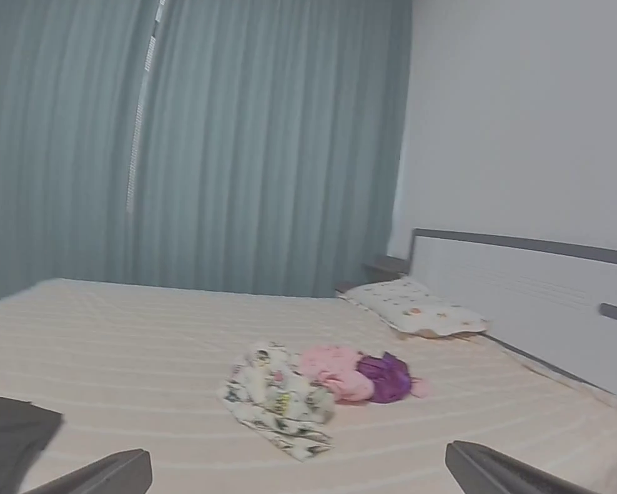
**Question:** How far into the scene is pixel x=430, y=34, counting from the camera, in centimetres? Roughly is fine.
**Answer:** 192 centimetres.

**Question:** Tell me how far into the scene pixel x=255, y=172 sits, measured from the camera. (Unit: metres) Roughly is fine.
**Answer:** 1.95 metres.

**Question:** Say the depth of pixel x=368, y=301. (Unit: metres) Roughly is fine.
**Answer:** 1.57 metres.

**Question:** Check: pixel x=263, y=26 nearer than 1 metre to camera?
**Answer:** No.

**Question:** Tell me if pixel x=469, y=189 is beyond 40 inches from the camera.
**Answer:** Yes.

